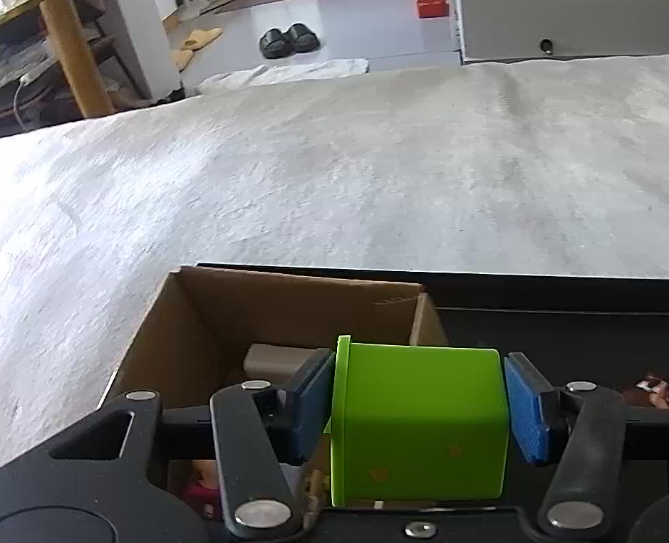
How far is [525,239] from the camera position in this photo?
41.1cm

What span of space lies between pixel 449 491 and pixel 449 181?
40.0 centimetres

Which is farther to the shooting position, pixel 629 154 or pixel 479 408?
pixel 629 154

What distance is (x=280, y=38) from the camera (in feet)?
6.619

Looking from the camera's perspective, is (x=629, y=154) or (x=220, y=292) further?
(x=629, y=154)

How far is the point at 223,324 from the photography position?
1.078 ft

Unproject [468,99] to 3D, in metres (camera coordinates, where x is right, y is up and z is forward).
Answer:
(0.155, 0.204, 0.590)

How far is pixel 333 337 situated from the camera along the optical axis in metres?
0.302

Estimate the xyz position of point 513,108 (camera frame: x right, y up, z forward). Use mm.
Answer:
(199, 184, 555)

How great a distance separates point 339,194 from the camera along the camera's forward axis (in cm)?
51.8

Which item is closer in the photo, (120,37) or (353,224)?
(353,224)

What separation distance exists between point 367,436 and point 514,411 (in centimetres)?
3.5

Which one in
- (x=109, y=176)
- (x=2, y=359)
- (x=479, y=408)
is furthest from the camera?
(x=109, y=176)

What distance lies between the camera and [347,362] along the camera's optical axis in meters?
0.128

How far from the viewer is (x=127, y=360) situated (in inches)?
10.69

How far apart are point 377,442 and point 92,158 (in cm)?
73.4

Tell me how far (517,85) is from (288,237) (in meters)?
0.342

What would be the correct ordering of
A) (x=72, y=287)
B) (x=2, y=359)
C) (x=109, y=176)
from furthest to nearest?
(x=109, y=176) > (x=72, y=287) > (x=2, y=359)

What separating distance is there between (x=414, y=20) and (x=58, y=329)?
2041 millimetres

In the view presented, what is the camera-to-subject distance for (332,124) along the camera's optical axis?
0.620 metres

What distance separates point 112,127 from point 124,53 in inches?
43.42

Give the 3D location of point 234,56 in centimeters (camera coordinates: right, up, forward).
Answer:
(-46.5, 92.6, 217.1)

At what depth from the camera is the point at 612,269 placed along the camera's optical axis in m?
0.365
